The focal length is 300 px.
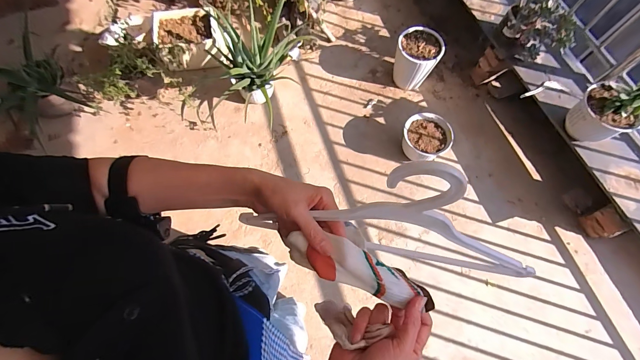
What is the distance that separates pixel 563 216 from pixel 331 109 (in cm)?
134.1

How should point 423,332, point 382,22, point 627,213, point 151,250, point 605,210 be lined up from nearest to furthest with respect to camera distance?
1. point 151,250
2. point 423,332
3. point 627,213
4. point 605,210
5. point 382,22

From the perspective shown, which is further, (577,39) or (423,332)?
(577,39)

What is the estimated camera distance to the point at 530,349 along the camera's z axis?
127.5 centimetres

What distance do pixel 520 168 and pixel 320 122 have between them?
1.129m

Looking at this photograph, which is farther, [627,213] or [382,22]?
[382,22]

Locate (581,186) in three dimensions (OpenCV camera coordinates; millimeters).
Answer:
(1318, 31, 1494)

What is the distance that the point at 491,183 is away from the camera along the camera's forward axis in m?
1.564

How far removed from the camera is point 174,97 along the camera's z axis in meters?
1.718

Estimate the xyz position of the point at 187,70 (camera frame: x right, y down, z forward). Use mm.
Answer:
(-804, -664, 1801)

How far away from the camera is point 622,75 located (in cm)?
137.9

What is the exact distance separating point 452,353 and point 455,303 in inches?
8.12

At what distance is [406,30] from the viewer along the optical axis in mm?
1624

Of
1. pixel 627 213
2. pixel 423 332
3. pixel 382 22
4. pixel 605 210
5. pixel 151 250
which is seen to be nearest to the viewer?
pixel 151 250

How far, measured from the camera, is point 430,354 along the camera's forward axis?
4.146 ft

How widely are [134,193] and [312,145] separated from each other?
1.334 m

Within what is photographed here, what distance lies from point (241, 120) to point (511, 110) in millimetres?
1529

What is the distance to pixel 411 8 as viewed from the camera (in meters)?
1.981

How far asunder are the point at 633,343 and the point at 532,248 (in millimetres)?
554

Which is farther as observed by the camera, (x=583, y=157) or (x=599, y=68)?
(x=599, y=68)

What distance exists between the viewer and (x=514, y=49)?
4.916ft

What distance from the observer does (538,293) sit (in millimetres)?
1371

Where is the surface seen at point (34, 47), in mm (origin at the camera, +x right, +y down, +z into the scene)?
(-1602, -743, 1663)
